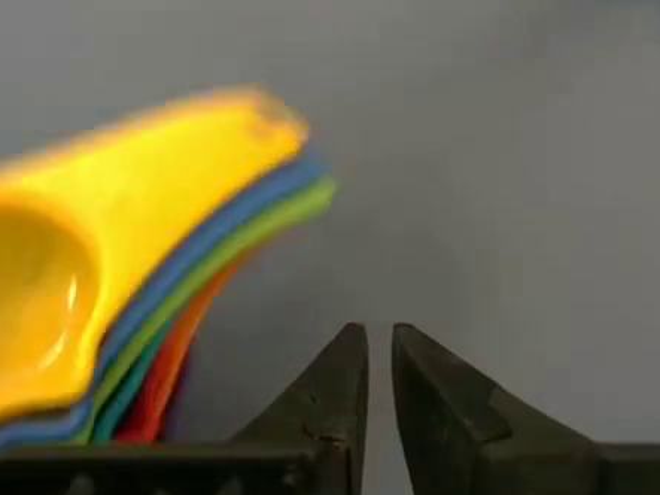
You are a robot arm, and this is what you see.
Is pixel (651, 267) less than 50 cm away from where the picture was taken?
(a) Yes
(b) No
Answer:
a
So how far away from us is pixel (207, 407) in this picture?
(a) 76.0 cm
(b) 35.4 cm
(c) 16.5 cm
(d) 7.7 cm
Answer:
c
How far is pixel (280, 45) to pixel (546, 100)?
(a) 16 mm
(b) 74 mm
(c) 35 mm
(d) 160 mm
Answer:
d
